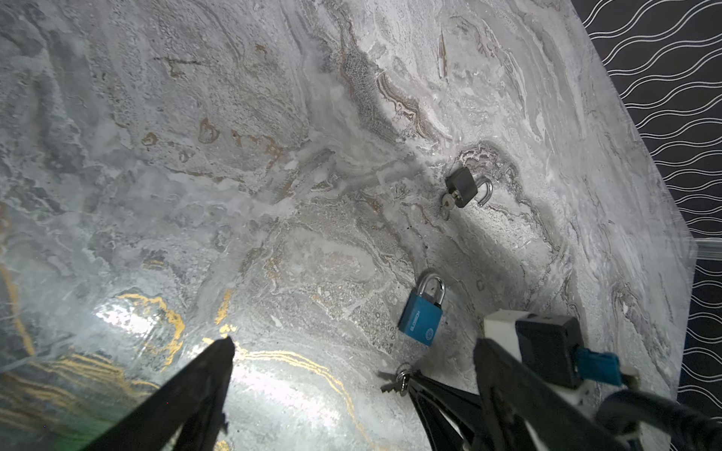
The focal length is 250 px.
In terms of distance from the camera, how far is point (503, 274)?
0.31 meters

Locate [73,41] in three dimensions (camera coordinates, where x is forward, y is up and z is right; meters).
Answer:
(0.149, 0.094, -0.168)

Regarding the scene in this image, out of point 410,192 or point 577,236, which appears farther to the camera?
point 577,236

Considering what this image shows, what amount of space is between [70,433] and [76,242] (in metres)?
0.10

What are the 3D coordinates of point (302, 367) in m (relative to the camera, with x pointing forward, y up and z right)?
(0.199, -0.115, -0.041)

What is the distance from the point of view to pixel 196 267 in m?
0.17

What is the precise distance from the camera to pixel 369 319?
22.6cm

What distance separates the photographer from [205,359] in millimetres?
82

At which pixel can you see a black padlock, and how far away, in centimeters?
(463, 189), 26.7 centimeters

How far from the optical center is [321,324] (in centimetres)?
20.7

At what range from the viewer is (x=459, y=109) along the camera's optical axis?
0.938 feet

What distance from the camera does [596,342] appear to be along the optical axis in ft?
1.29

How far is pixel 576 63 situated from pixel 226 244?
0.56 meters

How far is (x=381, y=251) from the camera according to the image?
0.23 metres

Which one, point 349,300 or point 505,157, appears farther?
point 505,157

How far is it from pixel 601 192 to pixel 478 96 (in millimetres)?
308

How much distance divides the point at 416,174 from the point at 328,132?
0.10m
